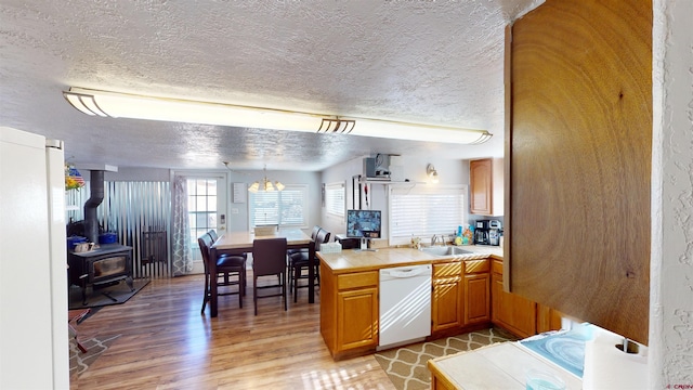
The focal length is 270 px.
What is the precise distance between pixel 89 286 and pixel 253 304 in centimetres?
256

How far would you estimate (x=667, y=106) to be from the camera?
0.39m

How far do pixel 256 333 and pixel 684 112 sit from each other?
11.4 feet

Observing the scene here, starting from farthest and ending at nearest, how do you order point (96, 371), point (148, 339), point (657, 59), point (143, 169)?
point (143, 169) > point (148, 339) > point (96, 371) > point (657, 59)

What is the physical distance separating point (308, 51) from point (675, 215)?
1027mm

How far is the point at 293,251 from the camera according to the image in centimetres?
461

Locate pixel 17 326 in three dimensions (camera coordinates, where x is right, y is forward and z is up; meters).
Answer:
(-0.76, 0.62, -0.30)

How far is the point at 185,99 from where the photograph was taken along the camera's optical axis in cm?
143

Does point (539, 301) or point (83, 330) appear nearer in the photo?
point (539, 301)

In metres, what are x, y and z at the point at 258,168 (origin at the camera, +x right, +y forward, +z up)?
(-1.74, 5.32, 0.52)

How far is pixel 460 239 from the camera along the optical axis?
3.76 m

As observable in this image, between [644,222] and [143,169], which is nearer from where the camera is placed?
[644,222]

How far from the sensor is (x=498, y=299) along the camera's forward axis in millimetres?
3031

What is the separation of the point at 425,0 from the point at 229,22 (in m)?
0.58

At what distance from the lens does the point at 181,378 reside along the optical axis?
2299 millimetres

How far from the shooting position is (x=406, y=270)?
9.00ft

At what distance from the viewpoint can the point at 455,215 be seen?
3963 mm

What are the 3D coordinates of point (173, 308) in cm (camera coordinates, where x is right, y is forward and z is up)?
(-239, 374, -156)

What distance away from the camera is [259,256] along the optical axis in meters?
3.60

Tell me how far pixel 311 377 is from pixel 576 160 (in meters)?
2.50

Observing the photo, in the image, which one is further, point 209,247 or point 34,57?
point 209,247

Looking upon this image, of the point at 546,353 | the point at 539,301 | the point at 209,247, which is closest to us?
the point at 539,301

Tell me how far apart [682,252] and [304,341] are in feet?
9.94
